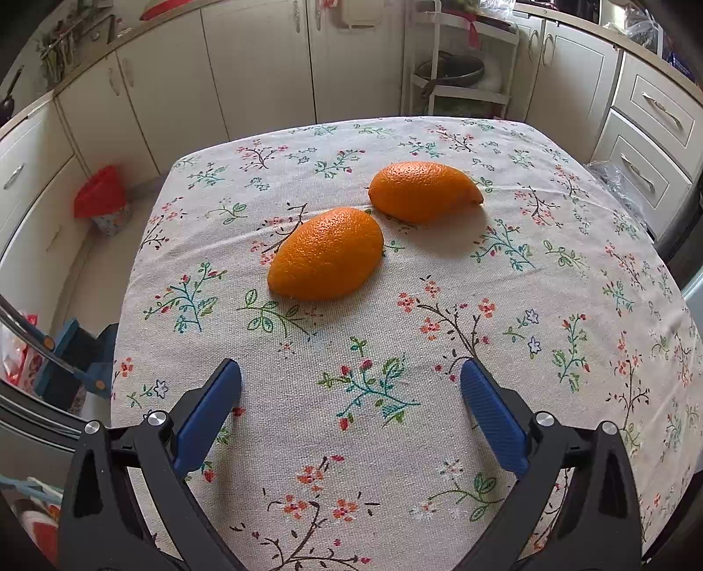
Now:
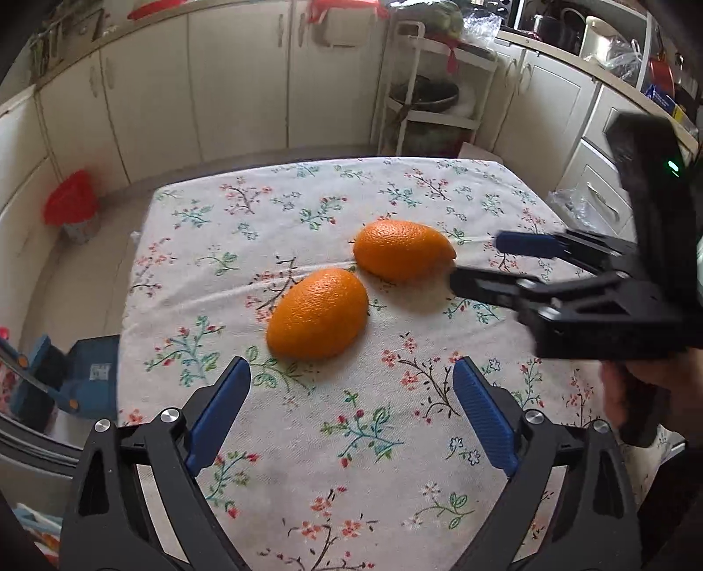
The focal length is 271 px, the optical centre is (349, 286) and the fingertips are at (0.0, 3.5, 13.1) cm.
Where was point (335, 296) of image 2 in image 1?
[343, 230]
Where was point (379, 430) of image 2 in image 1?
[390, 386]
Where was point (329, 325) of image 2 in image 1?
[335, 263]
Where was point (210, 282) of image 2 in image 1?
[217, 231]
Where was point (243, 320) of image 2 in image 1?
[246, 264]
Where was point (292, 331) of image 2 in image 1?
[294, 269]
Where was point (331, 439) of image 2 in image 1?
[331, 394]
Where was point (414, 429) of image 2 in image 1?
[434, 387]
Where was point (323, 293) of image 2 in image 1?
[330, 228]
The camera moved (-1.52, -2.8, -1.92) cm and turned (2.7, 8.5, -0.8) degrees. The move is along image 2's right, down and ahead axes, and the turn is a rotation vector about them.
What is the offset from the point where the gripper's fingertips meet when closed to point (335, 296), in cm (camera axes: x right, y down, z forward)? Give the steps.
Same point in image 1: (343, 230)
Lens distortion: small
Corrected for the turn = (343, 230) rotated by (-2.7, -8.5, 0.8) degrees = (303, 242)
Disparity in y = 242 - 296 = -54 px
Pixels from centre = 242 - 286 = -44 px
Depth = (focal length * move down - pixels from centre * move ahead) / disparity = (271 * (-2.8) - (-44) * (-1.92)) / (-54) = (-758.8 - 84.48) / (-54) = -843.28 / (-54) = 15.6 cm
Right of the camera = (x - centre x) * depth / focal length = (335 - 349) * 15.6 / 271 = -0.8 cm
Down from the camera = (y - centre y) * depth / focal length = (296 - 286) * 15.6 / 271 = 0.6 cm
Offset = (right, down, depth) - fingertips = (-0.8, 0.6, 15.6) - (0.0, 3.5, 13.1) = (-0.8, -2.9, 2.5) cm
Is that point where the fingertips would close? no
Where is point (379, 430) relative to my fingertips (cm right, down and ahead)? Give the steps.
Same point in image 1: (390, 386)
Lens distortion: noticeable, but triangulation still works here
Corrected for the turn = (390, 386) rotated by (-2.7, -8.5, 0.8) degrees = (348, 400)
Disparity in x = 348 - 379 = -31 px
Pixels from centre = 348 - 349 = -1 px
Depth = (focal length * move right - pixels from centre * move ahead) / disparity = (271 * (-1.52) - (-1) * (-1.92)) / (-31) = (-411.92 - 1.92) / (-31) = -413.84 / (-31) = 13.3 cm
Right of the camera ~ 1.7 cm
Down from the camera ~ 7.9 cm
Offset = (right, down, depth) - fingertips = (1.7, 7.9, 13.3) - (0.0, 3.5, 13.1) = (1.7, 4.4, 0.2) cm
Is that point where the fingertips would close? no
